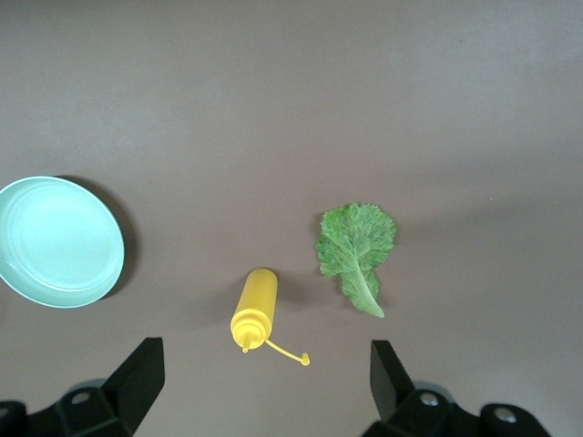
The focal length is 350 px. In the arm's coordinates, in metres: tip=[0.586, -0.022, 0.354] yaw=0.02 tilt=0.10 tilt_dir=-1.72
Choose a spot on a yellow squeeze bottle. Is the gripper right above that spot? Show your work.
Yellow squeeze bottle: pixel (251, 322)
Spot straight below the gripper: (287, 209)
Offset right in the picture: about -0.038 m
Offset up in the picture: about -0.101 m
Picture right, in the arm's axes = (cos(yaw), sin(yaw)) = (cos(0.02), sin(0.02)) = (1.000, 0.020)
Picture up, in the arm's axes = (-sin(yaw), cos(yaw)) = (-0.020, 1.000)
Move = offset right * picture right + offset up * picture up = -0.038 * (1.000, 0.020) + (-0.101) * (-0.020, 1.000) = (-0.036, -0.102) m
Target = tip + move = (0.586, -0.022) + (-0.036, -0.102) = (0.550, -0.124) m
Length of the move = sqrt((-0.036)^2 + (-0.102)^2) = 0.108 m
Lined up (within 0.02 m)? 0.108 >= 0.02, so no
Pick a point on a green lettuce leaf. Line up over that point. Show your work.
Green lettuce leaf: pixel (355, 243)
Spot straight below the gripper: (287, 209)
Offset right in the picture: about 0.096 m
Offset up in the picture: about -0.047 m
Picture right, in the arm's axes = (cos(yaw), sin(yaw)) = (cos(0.02), sin(0.02)) = (1.000, 0.020)
Picture up, in the arm's axes = (-sin(yaw), cos(yaw)) = (-0.020, 1.000)
Move = offset right * picture right + offset up * picture up = 0.096 * (1.000, 0.020) + (-0.047) * (-0.020, 1.000) = (0.097, -0.045) m
Target = tip + move = (0.586, -0.022) + (0.097, -0.045) = (0.683, -0.067) m
Length of the move = sqrt(0.097^2 + (-0.045)^2) = 0.107 m
Lined up already (within 0.02 m)? 0.107 >= 0.02, so no
